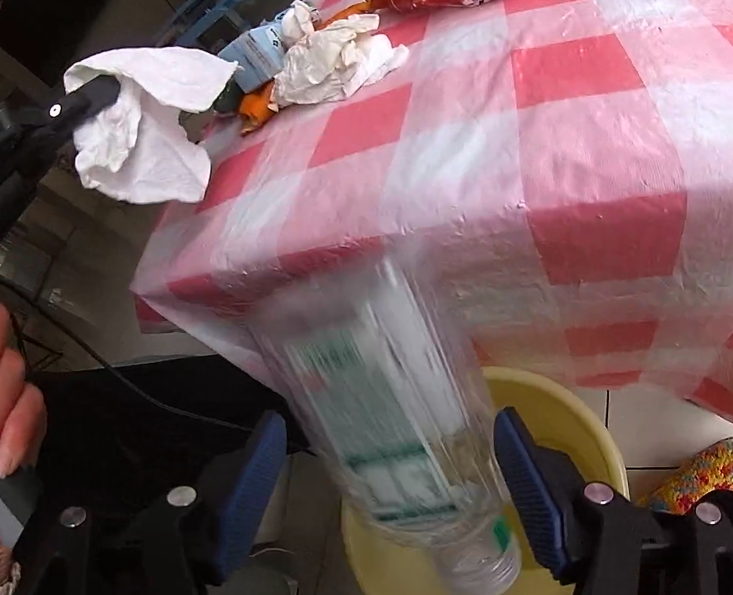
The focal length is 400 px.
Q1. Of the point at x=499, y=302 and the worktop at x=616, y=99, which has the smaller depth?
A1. worktop at x=616, y=99

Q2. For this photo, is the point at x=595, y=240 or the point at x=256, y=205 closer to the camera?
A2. point at x=595, y=240

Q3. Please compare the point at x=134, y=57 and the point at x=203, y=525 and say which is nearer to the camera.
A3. point at x=203, y=525

